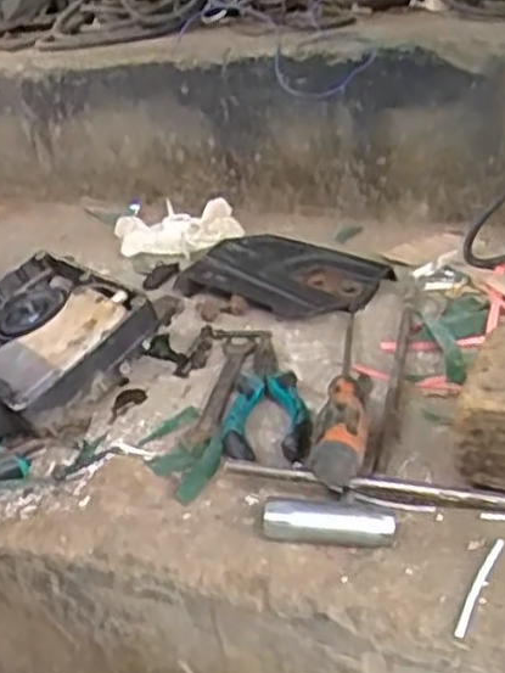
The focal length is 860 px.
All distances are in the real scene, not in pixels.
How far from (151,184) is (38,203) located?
0.179 metres

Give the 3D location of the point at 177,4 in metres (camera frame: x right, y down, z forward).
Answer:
(-0.094, -0.410, 1.078)

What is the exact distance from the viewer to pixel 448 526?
47.4cm

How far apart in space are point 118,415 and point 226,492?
0.134 metres

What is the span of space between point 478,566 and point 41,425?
311 millimetres

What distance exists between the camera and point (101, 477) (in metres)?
0.560

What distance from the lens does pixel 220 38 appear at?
3.428 feet

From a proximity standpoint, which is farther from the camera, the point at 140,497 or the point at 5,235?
the point at 5,235

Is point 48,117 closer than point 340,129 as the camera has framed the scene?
No

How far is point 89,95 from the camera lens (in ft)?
3.386

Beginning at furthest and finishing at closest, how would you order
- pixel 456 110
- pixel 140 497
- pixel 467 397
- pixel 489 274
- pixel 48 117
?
pixel 48 117, pixel 456 110, pixel 489 274, pixel 140 497, pixel 467 397

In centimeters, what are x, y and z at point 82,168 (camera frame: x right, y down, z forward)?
(-21.3, -20.9, 107.8)

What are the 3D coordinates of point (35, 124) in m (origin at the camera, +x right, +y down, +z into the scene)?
(-0.273, -0.266, 1.087)

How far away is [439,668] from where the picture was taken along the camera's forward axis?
0.419 m

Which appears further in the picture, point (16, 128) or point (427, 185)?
point (16, 128)

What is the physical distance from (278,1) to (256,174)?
0.243 metres

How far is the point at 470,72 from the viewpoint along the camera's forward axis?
817 millimetres

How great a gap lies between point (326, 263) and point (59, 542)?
372 millimetres

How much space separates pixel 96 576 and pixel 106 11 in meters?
0.854

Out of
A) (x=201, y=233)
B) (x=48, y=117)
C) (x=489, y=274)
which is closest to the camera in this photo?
(x=489, y=274)

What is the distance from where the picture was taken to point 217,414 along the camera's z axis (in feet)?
1.973

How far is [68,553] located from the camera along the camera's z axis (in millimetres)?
503

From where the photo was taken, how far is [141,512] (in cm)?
51.7
